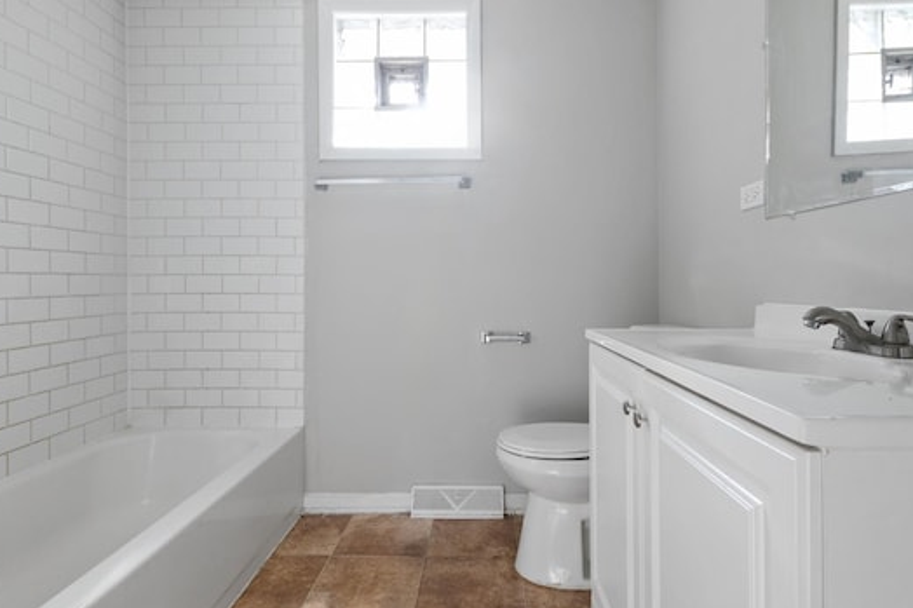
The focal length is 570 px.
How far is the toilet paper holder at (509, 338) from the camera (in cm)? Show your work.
Opposite edges: (481, 337), (531, 337)
Physical size ≈ 21.5 cm
Apparent size = 531 - 481 = 50 px
Distance from the camera = focal length · physical size / apparent size = 570 · 21.5 / 50 = 245.1 cm
